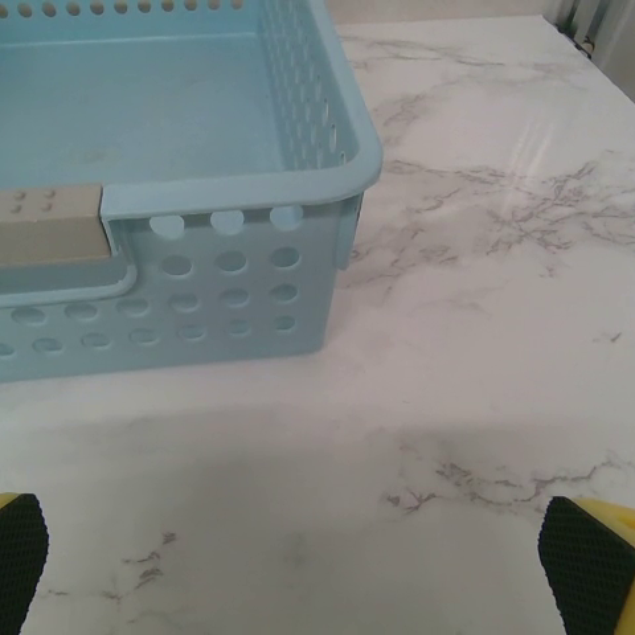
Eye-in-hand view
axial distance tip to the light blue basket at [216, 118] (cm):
23
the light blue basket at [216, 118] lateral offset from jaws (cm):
4 to the left
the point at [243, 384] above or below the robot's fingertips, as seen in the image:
above
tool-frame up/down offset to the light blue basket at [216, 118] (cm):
5 up
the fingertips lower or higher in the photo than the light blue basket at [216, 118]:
lower
